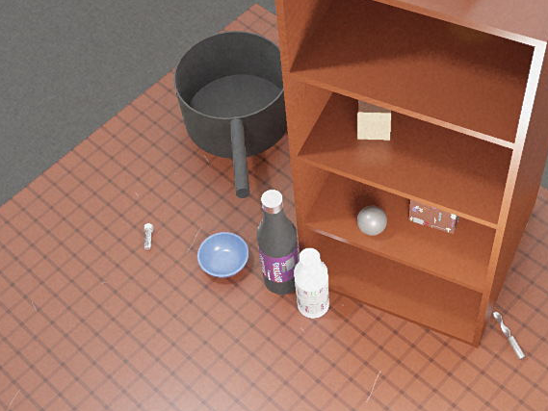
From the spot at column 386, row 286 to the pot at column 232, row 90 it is 0.49 metres.
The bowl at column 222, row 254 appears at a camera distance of 1.63 metres.
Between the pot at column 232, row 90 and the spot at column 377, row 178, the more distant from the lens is the pot at column 232, row 90.
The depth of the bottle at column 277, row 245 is 1.47 metres.
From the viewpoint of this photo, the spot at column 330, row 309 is 1.57 metres away.
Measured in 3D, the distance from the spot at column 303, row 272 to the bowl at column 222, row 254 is 0.21 metres.
